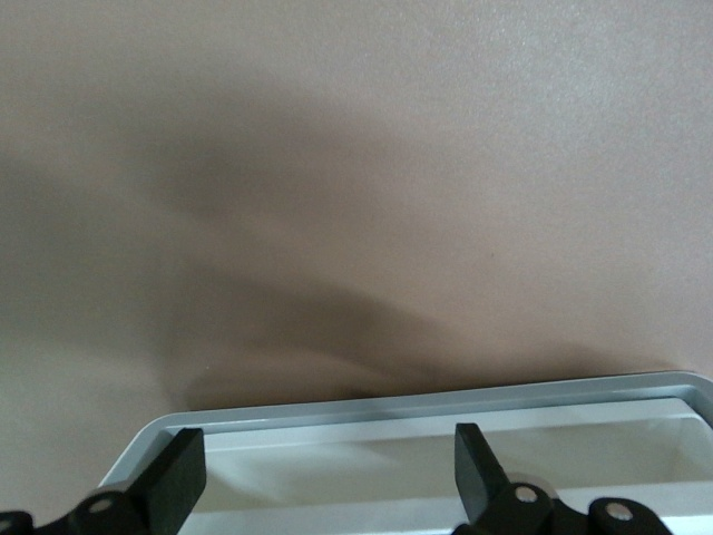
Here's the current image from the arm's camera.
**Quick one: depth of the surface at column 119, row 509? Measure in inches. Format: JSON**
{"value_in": 4.0}

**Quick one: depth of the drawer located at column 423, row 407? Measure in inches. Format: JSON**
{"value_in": 8.1}

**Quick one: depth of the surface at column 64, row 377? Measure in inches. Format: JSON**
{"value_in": 9.2}

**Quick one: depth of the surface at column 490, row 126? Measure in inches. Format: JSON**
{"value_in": 6.7}

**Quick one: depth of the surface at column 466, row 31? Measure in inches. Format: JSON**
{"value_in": 6.2}

